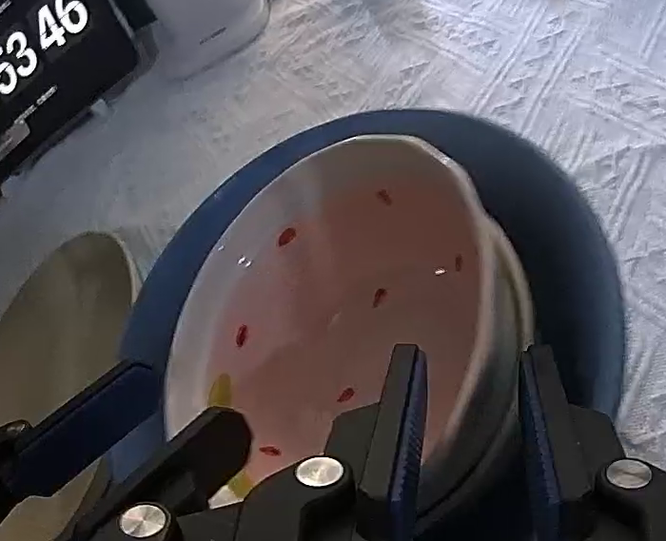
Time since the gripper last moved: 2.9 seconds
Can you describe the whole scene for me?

A pale bowl with a pinkish inside and small red marks sits in a larger blue round dish on a white textured cloth. Another pale bowl is partly visible at the left, and a dark display with white digits is in the top left corner. Black gripper fingers reach in from the bottom of the view.

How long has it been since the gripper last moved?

It has been 2.9 seconds since the gripper last moved.

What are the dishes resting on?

A white textured cloth

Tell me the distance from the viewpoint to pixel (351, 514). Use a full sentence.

The camera sees pixel (351, 514) at a depth of 0.081 meters.

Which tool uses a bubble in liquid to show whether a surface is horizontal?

A spirit level

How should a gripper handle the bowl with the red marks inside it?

Grip it gently by the rim and keep it level so that it doesn't tip or slip.

